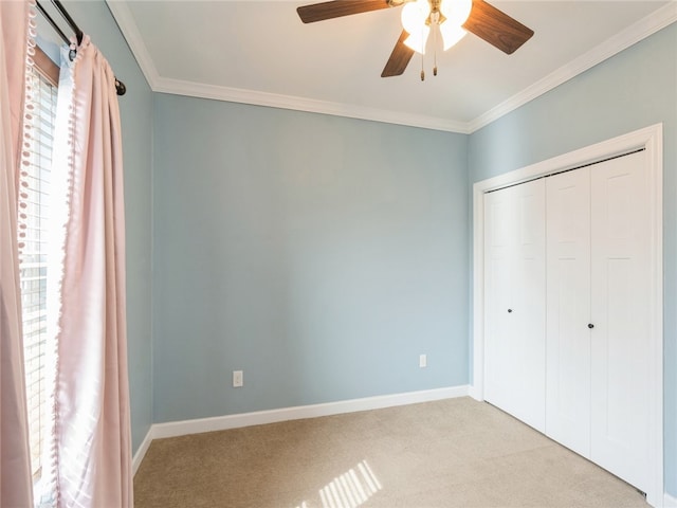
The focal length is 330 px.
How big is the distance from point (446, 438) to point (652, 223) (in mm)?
1841

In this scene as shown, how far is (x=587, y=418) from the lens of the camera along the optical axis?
6.99 feet

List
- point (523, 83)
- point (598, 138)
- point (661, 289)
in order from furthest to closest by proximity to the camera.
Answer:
point (523, 83) > point (598, 138) > point (661, 289)

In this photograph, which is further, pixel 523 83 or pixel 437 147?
pixel 437 147

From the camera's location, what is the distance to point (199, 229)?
2453 millimetres

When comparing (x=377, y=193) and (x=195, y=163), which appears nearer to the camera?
(x=195, y=163)

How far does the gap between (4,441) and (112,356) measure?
54 cm

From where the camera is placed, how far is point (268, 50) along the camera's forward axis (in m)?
2.05

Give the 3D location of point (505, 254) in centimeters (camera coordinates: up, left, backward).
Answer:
(0, -141, -278)

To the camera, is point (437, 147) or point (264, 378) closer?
point (264, 378)

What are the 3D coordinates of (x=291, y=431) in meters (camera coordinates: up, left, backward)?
(-1.32, 0.35, -2.46)

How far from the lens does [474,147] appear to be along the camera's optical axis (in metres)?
3.11

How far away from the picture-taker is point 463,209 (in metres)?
3.14

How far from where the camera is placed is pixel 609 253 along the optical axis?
6.54ft

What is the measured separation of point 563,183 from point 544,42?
2.97 ft

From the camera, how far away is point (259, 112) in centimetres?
259

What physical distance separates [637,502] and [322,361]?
2.03 m

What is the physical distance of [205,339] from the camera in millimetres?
2463

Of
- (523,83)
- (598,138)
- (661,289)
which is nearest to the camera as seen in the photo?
(661,289)

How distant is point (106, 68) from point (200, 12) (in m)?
0.72

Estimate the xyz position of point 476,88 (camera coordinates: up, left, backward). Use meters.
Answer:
(1.26, -1.05, -2.49)

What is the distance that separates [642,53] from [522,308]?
68.9 inches

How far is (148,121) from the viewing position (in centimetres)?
227
